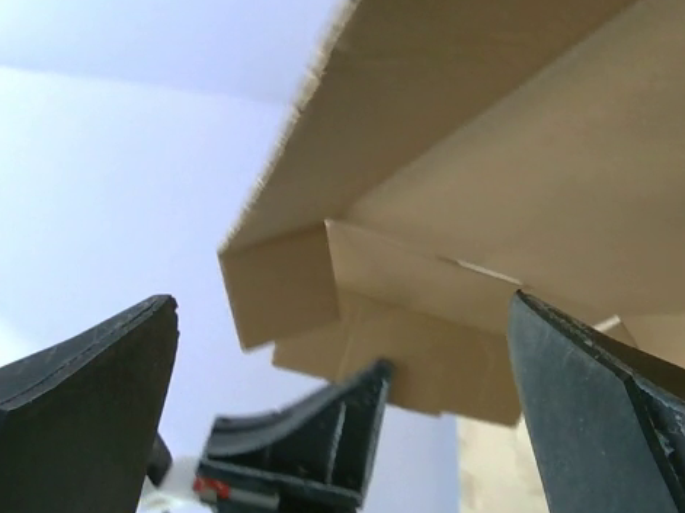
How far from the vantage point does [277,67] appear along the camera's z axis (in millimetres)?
818

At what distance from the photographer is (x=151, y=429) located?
0.437ft

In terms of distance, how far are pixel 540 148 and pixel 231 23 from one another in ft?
2.115

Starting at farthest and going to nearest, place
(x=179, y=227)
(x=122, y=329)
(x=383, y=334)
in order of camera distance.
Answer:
(x=179, y=227) → (x=383, y=334) → (x=122, y=329)

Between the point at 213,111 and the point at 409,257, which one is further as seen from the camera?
the point at 213,111

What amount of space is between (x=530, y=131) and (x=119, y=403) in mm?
138

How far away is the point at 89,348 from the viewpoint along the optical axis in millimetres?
105

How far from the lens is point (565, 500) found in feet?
0.371

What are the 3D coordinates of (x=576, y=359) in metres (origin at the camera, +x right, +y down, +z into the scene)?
(0.043, 0.019, 0.106)

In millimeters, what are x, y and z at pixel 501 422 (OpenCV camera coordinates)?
(104, 108, 375)

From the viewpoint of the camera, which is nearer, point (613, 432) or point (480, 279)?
point (613, 432)

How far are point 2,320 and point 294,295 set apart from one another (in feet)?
1.981

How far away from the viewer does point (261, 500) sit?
1.077 feet

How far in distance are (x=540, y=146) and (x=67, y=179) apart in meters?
0.771

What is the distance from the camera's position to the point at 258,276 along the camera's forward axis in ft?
0.937

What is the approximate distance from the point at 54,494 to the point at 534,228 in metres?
0.204

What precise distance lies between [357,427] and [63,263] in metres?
0.577

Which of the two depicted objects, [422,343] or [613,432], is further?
[422,343]

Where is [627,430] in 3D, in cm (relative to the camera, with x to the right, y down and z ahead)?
(4.4, 2.7, 8.7)

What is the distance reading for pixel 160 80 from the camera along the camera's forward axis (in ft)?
2.824

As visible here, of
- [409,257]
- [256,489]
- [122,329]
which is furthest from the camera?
[256,489]

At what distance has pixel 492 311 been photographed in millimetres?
344

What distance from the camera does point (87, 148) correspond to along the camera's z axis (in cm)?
82.3
